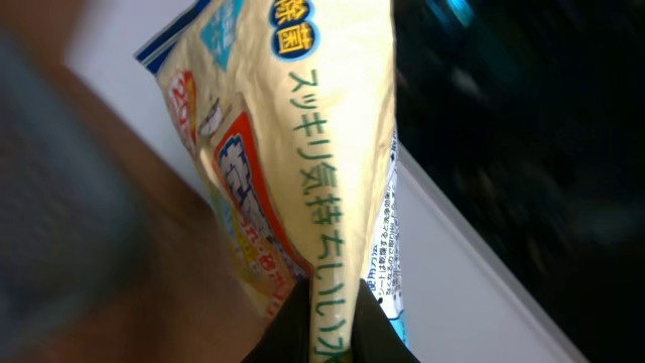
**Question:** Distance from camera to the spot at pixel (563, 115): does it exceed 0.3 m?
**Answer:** yep

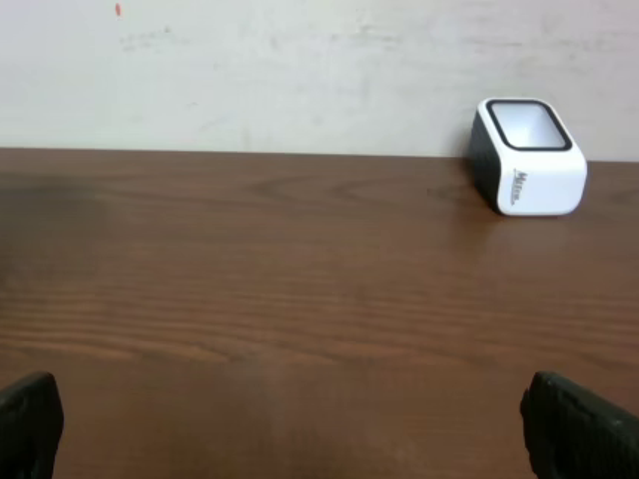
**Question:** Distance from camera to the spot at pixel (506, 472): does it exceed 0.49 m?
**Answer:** nope

